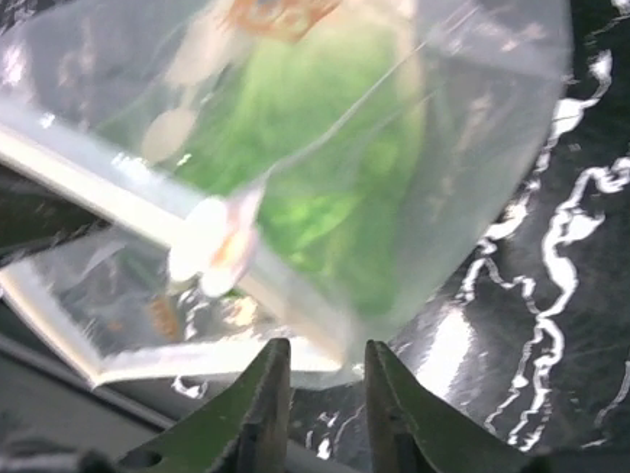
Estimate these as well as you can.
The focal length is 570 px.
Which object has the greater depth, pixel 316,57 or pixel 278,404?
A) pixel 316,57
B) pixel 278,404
A
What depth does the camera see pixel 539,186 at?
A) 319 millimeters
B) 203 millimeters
A
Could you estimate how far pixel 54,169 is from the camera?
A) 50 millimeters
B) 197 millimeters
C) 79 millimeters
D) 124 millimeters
D
